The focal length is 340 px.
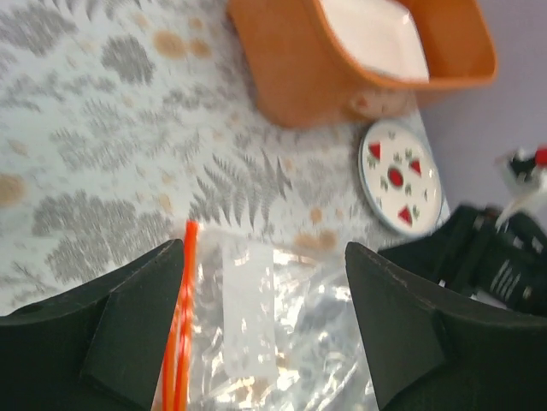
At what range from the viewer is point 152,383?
0.367 feet

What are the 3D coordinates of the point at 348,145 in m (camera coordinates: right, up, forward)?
(0.132, 0.101, 0.541)

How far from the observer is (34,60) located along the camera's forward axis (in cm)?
33.2

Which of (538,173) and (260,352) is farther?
(260,352)

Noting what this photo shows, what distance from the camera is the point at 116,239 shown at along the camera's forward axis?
0.333 m

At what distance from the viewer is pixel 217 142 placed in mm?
418

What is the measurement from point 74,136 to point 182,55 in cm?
17.3

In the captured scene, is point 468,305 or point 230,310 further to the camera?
point 230,310

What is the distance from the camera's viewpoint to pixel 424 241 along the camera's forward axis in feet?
1.103

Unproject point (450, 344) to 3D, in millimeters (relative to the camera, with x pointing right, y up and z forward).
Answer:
(36, -26, 65)

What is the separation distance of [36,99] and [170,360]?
285mm

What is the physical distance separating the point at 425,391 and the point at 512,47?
2.349 ft

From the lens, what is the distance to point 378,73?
1.560ft

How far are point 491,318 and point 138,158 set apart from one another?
358 mm

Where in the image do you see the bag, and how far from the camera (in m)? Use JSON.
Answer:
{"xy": [282, 342], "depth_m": 0.399}

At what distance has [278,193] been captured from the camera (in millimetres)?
448

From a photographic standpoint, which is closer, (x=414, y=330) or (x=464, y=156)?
(x=414, y=330)

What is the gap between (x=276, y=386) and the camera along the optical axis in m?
0.382
